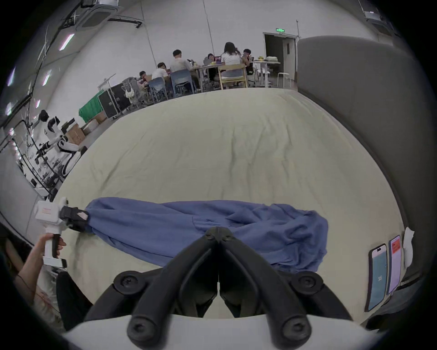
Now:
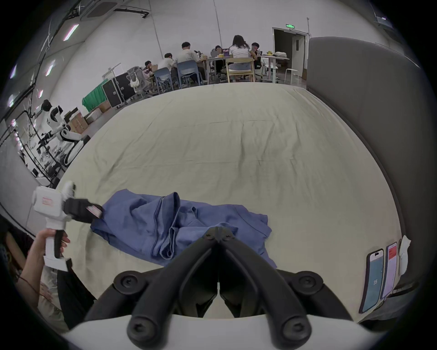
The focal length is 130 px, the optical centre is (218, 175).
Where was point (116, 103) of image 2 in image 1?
[112, 114]
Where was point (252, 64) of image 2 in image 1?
[244, 71]
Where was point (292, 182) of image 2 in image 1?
[284, 183]
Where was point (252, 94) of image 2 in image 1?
[243, 100]
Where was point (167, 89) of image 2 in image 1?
[161, 99]
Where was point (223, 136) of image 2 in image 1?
[214, 142]
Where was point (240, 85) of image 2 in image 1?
[232, 91]
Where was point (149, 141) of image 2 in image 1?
[143, 151]
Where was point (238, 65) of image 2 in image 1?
[230, 72]
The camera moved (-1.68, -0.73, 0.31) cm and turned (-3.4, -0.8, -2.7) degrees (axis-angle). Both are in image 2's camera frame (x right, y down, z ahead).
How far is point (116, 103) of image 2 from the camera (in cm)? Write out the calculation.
Match in image 1: (112, 114)
Lens distortion: too large to triangulate
Estimated depth ≈ 346.9 cm
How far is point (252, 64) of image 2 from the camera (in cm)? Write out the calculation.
Match in image 1: (244, 71)
Lens distortion: too large to triangulate
Estimated depth ≈ 188.6 cm
